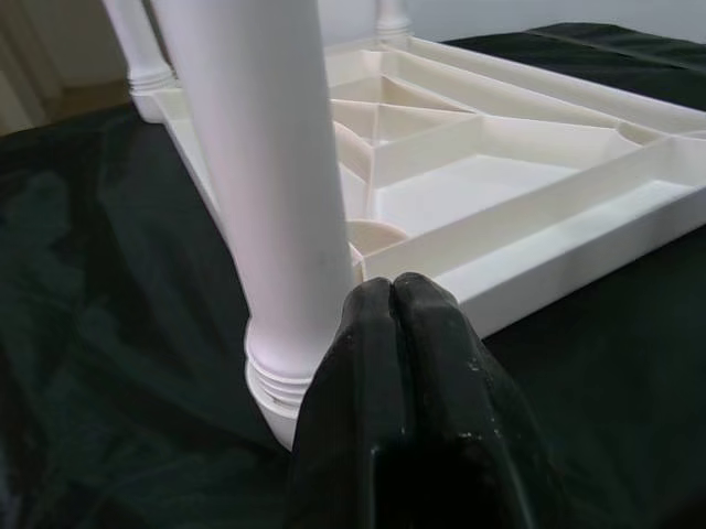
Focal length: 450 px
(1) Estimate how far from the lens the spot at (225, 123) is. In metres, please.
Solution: 0.104 metres.
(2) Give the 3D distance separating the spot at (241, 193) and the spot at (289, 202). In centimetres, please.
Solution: 1.2 centimetres.
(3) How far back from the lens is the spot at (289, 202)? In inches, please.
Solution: 4.6 inches.
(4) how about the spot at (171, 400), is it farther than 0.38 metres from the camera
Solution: Nope.
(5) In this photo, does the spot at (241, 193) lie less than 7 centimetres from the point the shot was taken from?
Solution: Nope.
